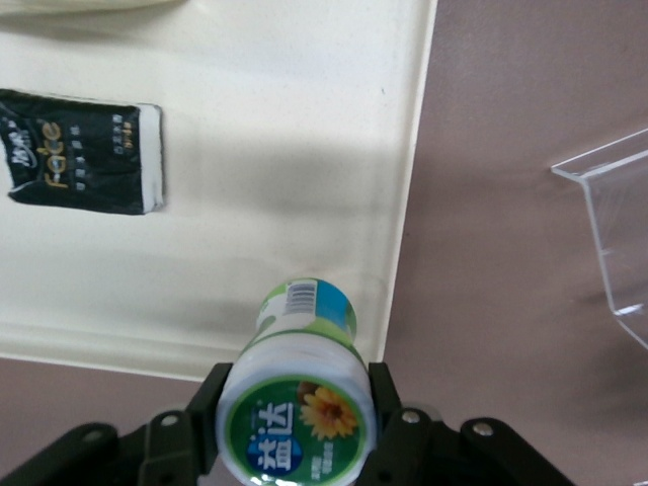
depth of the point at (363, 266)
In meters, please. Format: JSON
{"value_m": 0.225}
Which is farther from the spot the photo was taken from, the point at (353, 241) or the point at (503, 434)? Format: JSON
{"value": "point at (353, 241)"}
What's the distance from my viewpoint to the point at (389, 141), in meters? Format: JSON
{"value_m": 0.202}
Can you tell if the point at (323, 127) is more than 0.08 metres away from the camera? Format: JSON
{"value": true}
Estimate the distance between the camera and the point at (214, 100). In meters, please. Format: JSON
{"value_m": 0.201}
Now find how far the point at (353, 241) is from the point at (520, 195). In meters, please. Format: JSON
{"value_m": 0.093}
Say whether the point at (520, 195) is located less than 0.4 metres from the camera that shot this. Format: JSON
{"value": true}
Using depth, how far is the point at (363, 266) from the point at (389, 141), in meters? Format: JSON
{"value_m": 0.071}
